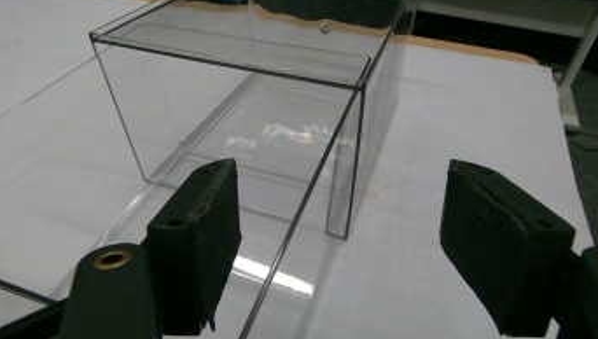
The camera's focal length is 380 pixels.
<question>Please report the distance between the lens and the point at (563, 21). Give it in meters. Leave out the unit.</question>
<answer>1.687</answer>
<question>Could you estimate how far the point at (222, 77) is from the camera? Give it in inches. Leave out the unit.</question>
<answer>13.2</answer>
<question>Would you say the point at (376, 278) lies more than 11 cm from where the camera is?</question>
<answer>Yep.</answer>
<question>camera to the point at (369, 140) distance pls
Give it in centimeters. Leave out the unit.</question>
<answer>23.6</answer>
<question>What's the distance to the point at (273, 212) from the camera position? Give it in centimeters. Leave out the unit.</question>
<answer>26.5</answer>
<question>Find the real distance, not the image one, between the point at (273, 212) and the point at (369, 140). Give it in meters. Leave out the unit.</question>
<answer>0.083</answer>
